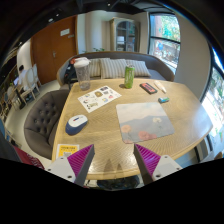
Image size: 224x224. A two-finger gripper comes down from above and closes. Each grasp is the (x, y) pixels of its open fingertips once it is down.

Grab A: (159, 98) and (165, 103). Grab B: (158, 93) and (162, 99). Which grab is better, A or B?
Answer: A

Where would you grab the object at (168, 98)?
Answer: [[164, 96], [170, 103]]

